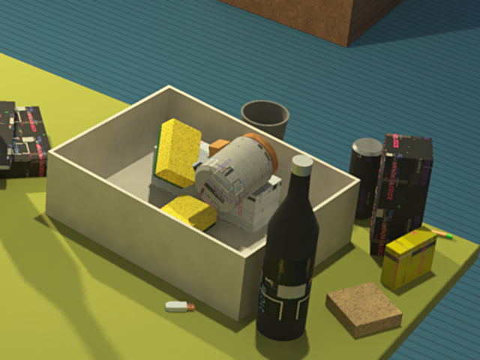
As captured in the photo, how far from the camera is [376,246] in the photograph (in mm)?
3020

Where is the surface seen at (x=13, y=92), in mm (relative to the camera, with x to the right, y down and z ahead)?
(-405, -156, 3344)

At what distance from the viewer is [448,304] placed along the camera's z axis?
4.40m

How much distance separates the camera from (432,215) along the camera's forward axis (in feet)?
15.43

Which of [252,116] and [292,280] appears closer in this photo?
[292,280]

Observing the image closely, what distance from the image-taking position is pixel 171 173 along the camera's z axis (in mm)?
3031

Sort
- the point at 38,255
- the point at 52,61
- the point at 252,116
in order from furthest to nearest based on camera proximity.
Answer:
the point at 52,61
the point at 252,116
the point at 38,255

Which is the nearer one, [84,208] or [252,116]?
[84,208]

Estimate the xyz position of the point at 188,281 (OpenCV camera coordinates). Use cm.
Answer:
(-7.9, 15.7, 288.7)

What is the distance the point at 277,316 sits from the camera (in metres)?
2.80

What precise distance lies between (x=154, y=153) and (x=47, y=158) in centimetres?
20.2

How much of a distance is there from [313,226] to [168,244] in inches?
10.53

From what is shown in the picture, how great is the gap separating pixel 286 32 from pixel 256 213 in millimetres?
2450

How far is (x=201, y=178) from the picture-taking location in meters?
2.96

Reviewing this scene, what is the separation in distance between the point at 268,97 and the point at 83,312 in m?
2.34

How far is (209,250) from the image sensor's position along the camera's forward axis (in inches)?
111.40

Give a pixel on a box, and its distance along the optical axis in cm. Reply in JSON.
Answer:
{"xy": [400, 189], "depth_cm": 295.7}

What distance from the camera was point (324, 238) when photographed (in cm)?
297.5
